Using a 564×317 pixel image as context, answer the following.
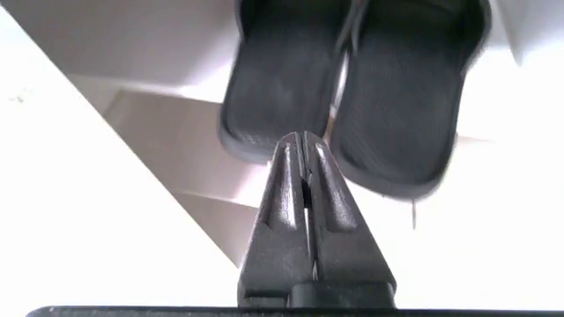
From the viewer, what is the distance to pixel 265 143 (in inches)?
9.12

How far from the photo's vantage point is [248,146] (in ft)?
0.76

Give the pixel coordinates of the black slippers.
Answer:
[282,79]
